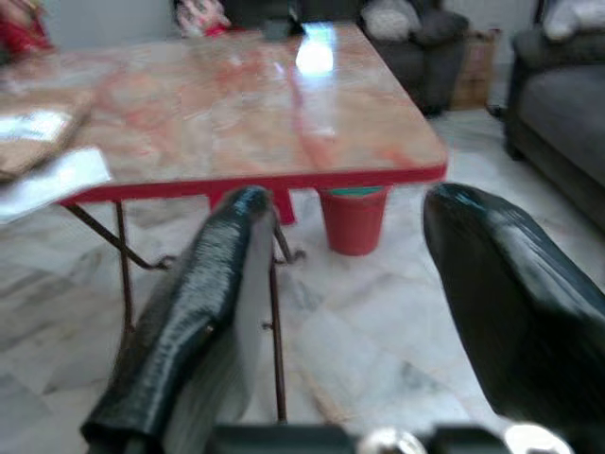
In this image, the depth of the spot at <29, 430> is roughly 91.2 cm.
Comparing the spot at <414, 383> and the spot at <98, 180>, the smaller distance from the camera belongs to the spot at <98, 180>.
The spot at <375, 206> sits 119.6 cm from the camera.
